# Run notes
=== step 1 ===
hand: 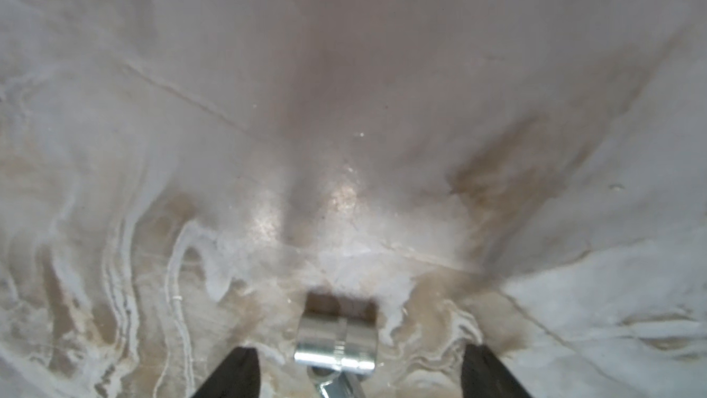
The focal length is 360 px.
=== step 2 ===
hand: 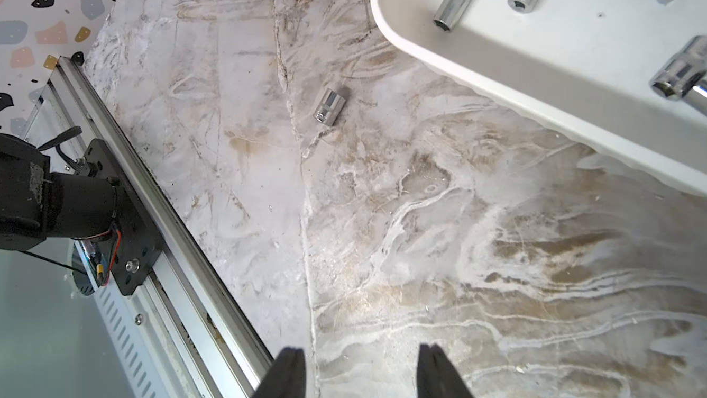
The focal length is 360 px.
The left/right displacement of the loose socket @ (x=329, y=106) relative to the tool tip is 0.029 m left.
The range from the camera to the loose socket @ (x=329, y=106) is 0.290 m.
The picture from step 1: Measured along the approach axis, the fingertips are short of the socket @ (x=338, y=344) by 0.010 m.
